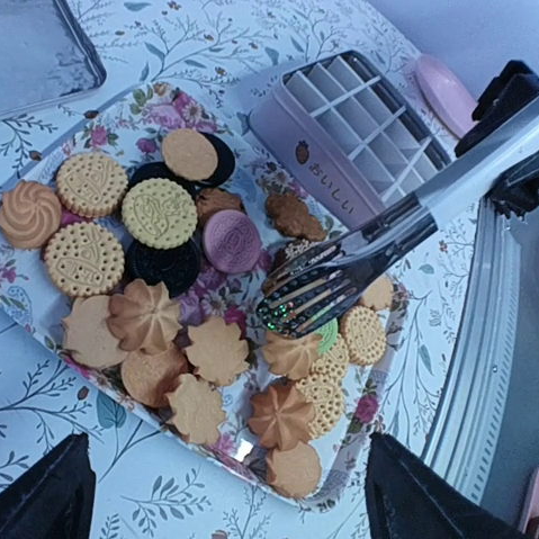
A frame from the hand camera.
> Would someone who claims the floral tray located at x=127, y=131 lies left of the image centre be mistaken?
no
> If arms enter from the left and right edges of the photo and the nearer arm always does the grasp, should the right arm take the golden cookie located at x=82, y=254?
no
